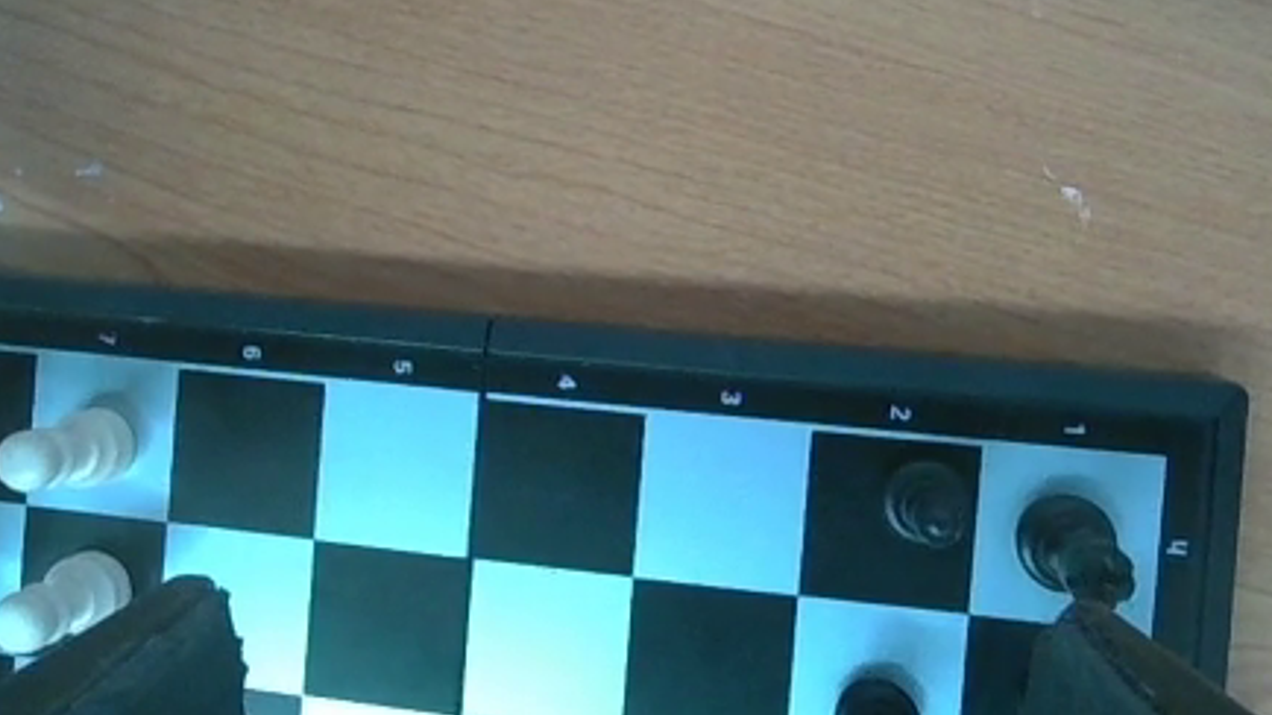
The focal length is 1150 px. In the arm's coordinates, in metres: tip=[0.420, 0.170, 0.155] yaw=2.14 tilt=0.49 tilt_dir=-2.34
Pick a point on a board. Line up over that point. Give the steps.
Board: pixel (575, 356)
Spot straight below the gripper: (727, 445)
Offset right in the picture ≈ -0.030 m
Offset up in the picture ≈ 0.017 m
Picture right, in the arm's axes = (cos(yaw), sin(yaw)) = (cos(2.14), sin(2.14)) = (-0.539, 0.842)
Picture up, in the arm's axes = (-sin(yaw), cos(yaw)) = (-0.842, -0.539)
Move = offset right * picture right + offset up * picture up = -0.030 * (-0.539, 0.842) + 0.017 * (-0.842, -0.539) = (0.002, -0.034) m
New position = tip + move = (0.420, 0.170) + (0.002, -0.034) = (0.422, 0.136) m
Distance to move = sqrt(0.002^2 + (-0.034)^2) = 0.034 m
Lined up to begin with (within 0.02 m)? 0.034 >= 0.02, so no
